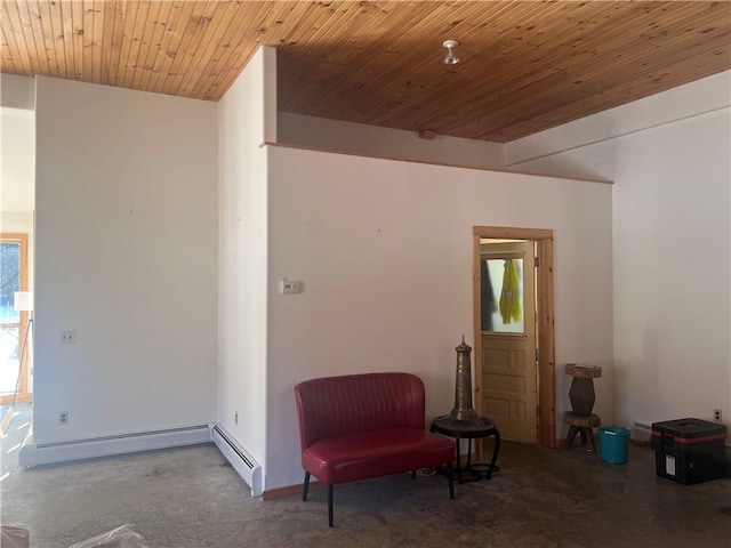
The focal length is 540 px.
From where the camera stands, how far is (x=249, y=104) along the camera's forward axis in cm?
425

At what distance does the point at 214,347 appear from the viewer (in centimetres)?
514

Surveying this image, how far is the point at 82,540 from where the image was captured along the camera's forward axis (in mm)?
3154

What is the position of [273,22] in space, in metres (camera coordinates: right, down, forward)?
(-0.62, -1.69, 3.59)

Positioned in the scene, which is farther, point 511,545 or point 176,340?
point 176,340

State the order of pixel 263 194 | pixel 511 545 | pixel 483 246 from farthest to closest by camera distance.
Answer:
pixel 483 246
pixel 263 194
pixel 511 545

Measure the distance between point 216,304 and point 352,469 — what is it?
2.43 m

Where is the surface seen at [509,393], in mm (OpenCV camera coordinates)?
(1425, 1178, 5281)

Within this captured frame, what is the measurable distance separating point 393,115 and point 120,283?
320 cm

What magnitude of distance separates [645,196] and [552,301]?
4.47ft

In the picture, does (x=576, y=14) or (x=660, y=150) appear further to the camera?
(x=660, y=150)

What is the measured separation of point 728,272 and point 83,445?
562 centimetres

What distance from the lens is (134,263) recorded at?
4.85 meters

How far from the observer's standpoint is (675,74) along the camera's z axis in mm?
4535

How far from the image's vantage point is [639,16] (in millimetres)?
3543

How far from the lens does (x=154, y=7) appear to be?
133 inches

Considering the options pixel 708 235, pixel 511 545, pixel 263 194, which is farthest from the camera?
pixel 708 235

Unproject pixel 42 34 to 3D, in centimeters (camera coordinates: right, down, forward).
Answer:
(-228, -169, 378)

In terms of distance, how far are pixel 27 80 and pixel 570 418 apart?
18.3 ft

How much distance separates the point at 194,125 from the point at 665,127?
4399 millimetres

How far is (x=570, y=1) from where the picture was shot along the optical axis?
334 cm

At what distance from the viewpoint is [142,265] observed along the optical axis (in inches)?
192
